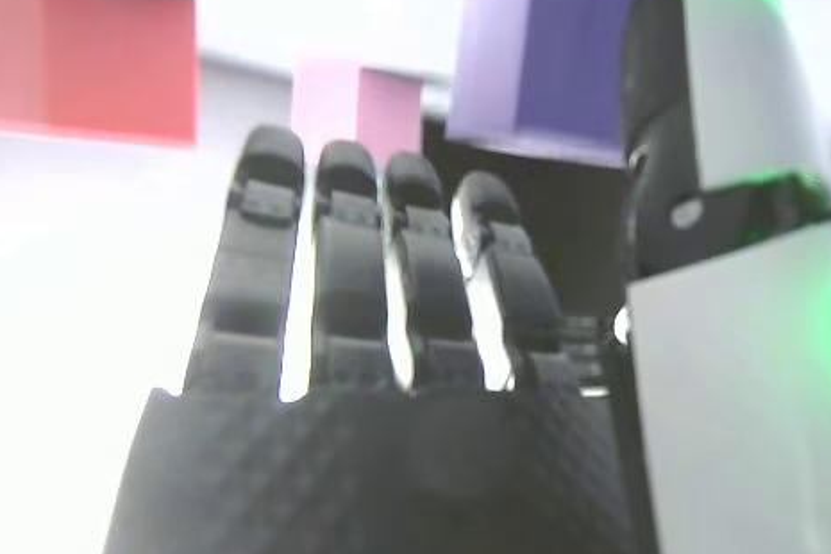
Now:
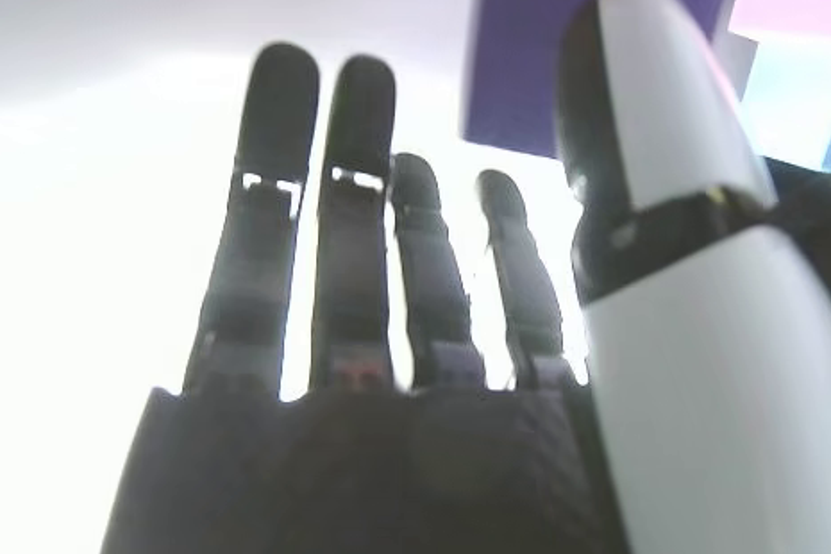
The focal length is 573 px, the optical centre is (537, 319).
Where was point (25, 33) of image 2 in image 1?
out of view
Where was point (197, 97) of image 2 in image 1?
out of view
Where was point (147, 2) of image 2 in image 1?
out of view
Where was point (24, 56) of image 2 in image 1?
out of view
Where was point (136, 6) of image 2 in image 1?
out of view
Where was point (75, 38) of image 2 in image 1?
out of view
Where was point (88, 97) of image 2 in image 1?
out of view
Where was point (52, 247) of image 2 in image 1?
out of view
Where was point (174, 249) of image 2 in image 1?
out of view
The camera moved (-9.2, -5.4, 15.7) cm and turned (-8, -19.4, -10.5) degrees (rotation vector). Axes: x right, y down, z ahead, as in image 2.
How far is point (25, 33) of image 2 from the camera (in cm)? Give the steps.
Same point in image 1: out of view, so can't triangulate
Depth by eye ≈ 19.4 cm
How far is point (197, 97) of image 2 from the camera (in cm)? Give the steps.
Same point in image 1: out of view, so can't triangulate
Depth by eye ≈ 23.6 cm
